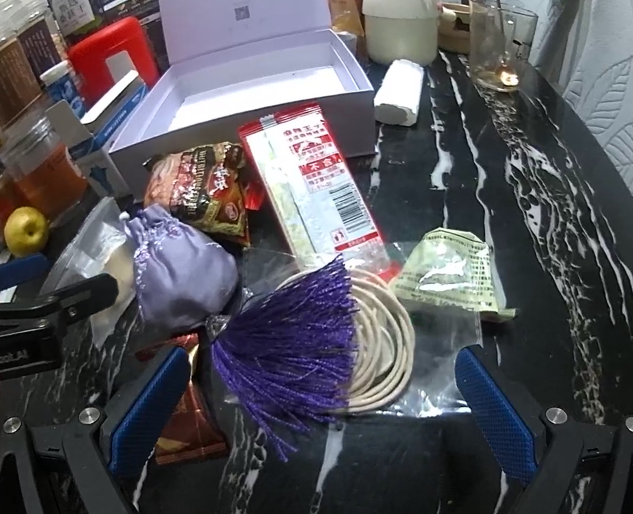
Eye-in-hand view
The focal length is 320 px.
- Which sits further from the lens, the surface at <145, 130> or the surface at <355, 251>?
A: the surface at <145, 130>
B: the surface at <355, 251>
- A: the surface at <145, 130>
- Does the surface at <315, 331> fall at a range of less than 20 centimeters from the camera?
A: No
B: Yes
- B: Yes
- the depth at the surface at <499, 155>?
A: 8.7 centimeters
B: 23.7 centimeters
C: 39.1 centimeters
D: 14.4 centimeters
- B: 23.7 centimeters
